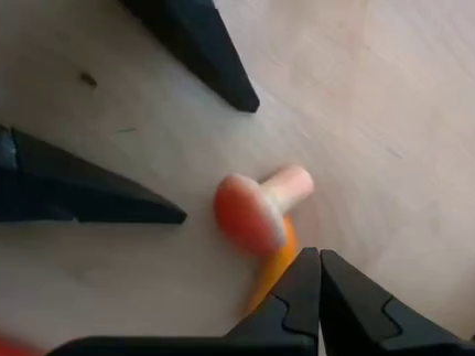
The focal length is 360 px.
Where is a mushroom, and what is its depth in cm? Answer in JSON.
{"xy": [252, 204], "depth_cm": 12.0}
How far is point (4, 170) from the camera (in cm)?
8.2
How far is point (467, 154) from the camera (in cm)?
15.4
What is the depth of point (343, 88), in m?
0.137
